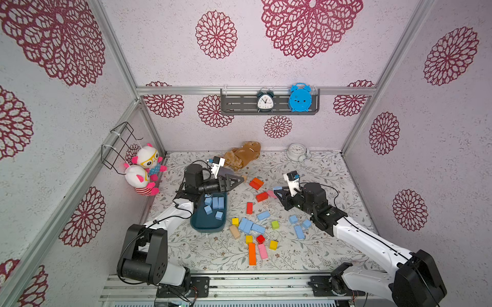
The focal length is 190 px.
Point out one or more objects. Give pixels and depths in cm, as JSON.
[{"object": "red cube", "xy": [260, 239], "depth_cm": 86.7}, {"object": "white alarm clock", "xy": [297, 151], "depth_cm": 119.6}, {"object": "dark green alarm clock", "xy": [265, 104], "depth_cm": 92.1}, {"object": "black wire basket", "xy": [118, 141], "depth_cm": 80.0}, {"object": "white plush striped shirt", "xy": [135, 176], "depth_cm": 84.2}, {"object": "long orange block", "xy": [252, 246], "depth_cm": 85.8}]
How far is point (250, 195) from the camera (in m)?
1.036
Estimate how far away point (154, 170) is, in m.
1.032
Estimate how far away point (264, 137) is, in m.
1.214
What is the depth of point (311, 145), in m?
1.269
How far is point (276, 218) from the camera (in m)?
0.949
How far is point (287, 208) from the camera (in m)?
0.725
